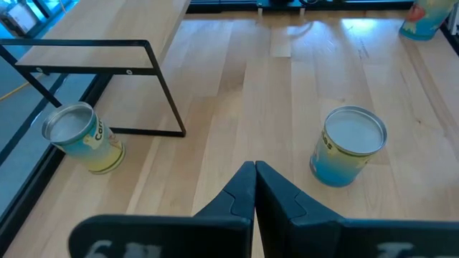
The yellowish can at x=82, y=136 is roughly 6 cm across.
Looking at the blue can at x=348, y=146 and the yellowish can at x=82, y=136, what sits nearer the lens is the blue can.
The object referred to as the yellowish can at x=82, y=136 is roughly 12 cm long.
